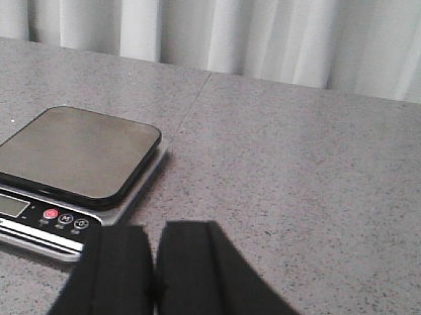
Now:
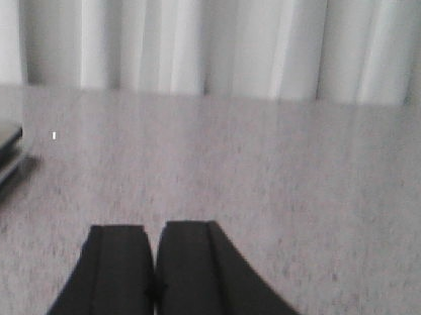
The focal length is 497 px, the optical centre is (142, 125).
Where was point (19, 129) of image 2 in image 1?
[159, 133]
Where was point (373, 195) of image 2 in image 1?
out of view
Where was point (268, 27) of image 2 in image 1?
[404, 28]
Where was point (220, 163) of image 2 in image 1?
[331, 177]
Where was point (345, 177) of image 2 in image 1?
out of view
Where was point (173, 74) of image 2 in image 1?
[298, 65]
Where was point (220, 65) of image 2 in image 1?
[347, 59]
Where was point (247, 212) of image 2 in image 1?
[350, 237]
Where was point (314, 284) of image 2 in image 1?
out of view
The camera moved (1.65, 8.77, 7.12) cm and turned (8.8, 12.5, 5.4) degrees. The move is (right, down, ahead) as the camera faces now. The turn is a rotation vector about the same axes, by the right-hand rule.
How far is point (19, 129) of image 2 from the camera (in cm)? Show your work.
Match in image 1: (159, 133)
Lens distortion: small
Without the rotation = (159, 133) rotated by (-8.8, -12.5, -5.4) degrees = (53, 215)
Parallax in y = 215 − 129 = 86 px
Pixels from centre = 215 − 125 = 90 px
Depth = (focal length × move down − pixels from centre × move ahead) ÷ parallax = (497 × 8.77 − 90 × 7.12) ÷ 86 = (4358.69 − 640.8) ÷ 86 = 3717.89 ÷ 86 = 43.2 cm
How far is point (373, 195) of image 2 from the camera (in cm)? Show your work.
Match in image 1: out of view, so can't triangulate
Estimated depth ≈ 41.7 cm
